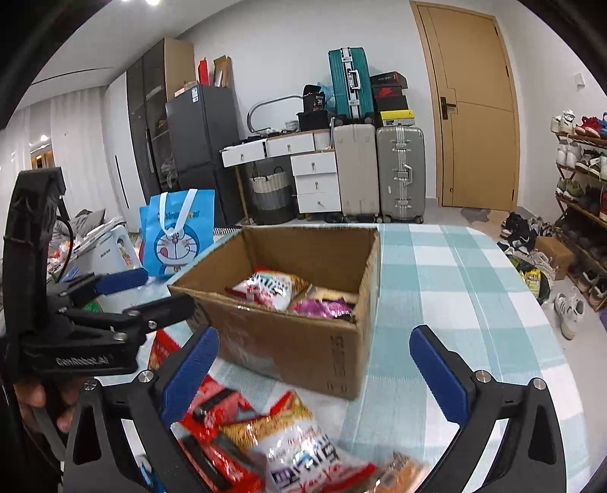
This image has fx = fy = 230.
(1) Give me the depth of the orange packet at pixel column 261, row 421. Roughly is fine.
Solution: 144 millimeters
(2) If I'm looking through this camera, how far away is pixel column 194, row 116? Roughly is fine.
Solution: 1619 millimeters
